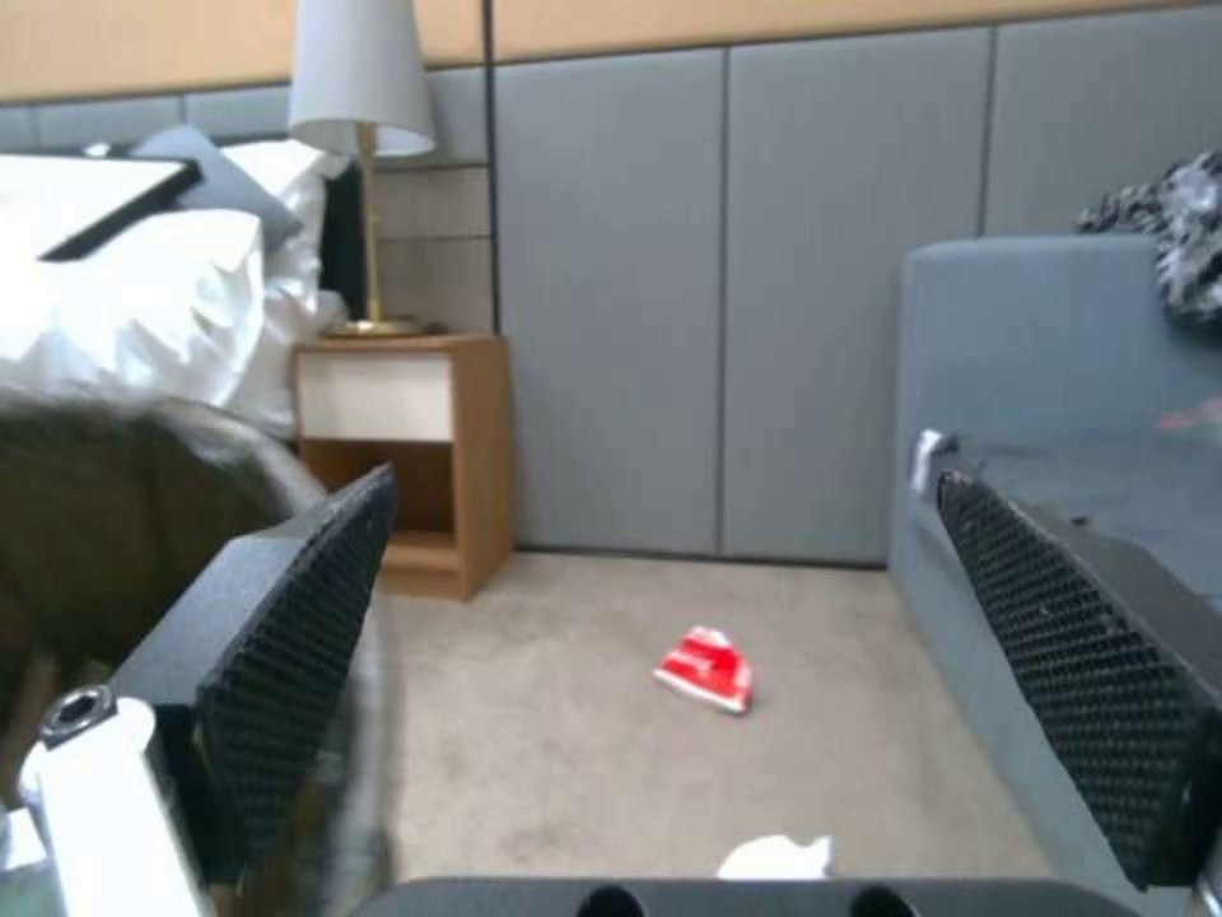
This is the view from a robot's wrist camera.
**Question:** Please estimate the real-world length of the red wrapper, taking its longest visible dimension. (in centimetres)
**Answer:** 14.6 centimeters

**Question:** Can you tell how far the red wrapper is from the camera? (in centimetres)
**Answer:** 103.3 centimeters

